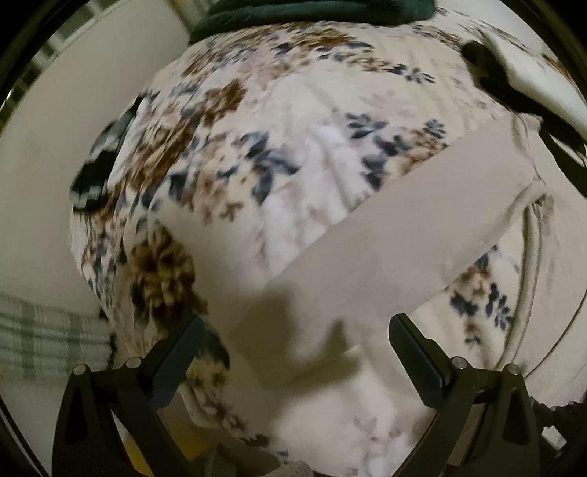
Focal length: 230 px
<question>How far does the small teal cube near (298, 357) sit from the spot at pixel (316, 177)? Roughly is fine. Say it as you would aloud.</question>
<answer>can't see any small teal cube</answer>
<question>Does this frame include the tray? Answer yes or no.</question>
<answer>no</answer>
